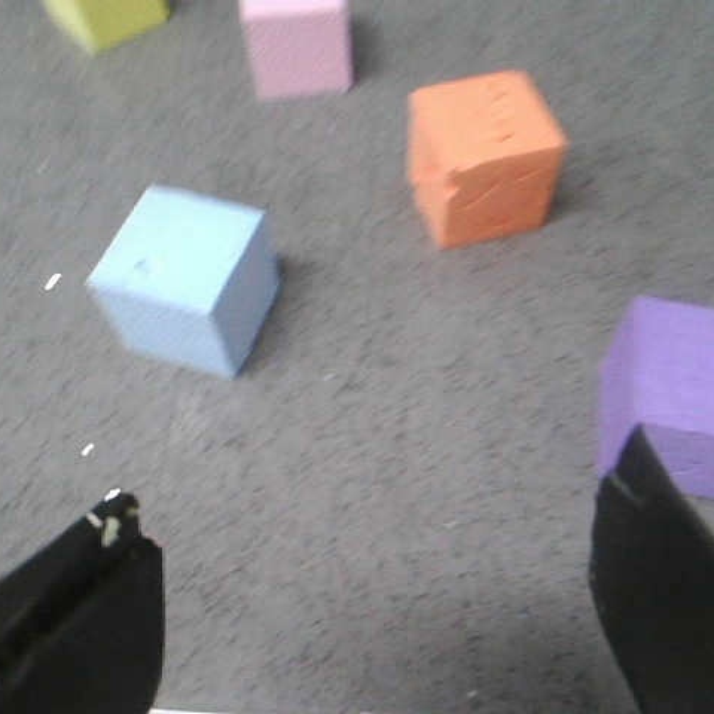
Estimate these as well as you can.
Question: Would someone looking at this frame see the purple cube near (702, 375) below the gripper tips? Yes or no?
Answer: No

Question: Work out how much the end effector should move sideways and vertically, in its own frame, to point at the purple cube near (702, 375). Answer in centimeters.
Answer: 13.0 cm right, 4.2 cm down

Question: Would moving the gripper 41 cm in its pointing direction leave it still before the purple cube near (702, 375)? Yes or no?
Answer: No

